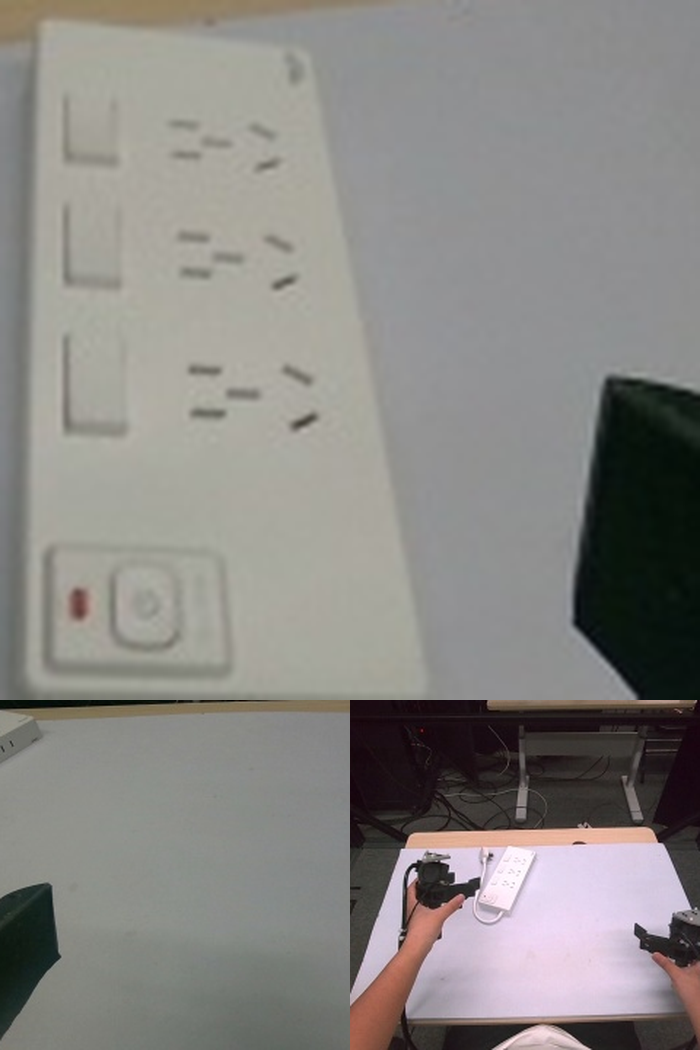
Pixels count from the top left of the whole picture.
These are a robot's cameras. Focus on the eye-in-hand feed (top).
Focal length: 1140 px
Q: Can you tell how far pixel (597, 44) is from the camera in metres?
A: 0.441
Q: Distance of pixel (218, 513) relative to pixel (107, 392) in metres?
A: 0.039
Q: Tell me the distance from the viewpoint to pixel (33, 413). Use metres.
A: 0.251
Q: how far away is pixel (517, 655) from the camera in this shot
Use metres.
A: 0.274
